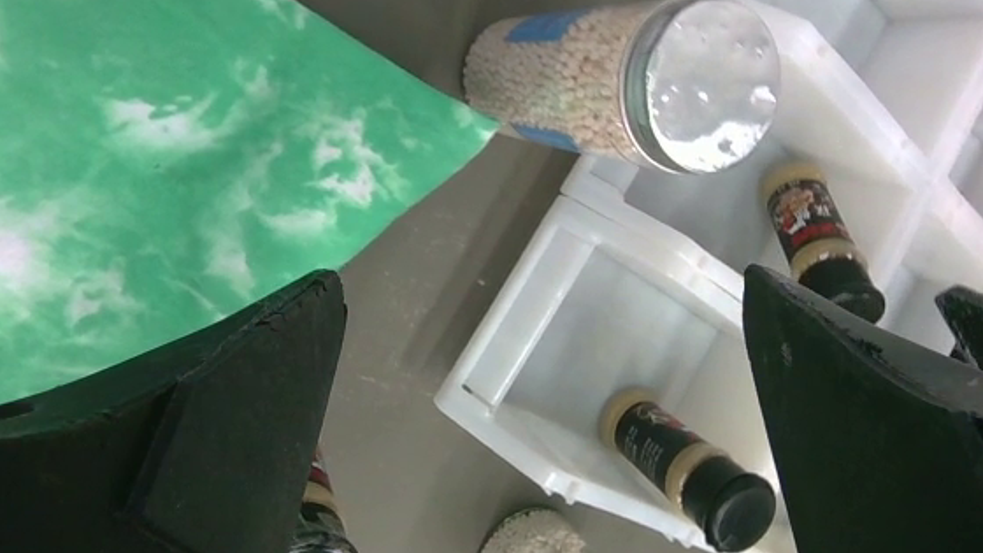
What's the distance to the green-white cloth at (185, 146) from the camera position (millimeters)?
261 millimeters
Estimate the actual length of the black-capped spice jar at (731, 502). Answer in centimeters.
11.0 centimeters
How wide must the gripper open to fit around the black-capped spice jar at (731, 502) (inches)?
1.3 inches
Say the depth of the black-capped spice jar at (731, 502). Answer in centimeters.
32.0 centimeters
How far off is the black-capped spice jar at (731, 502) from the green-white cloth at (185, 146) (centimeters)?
28.4 centimeters
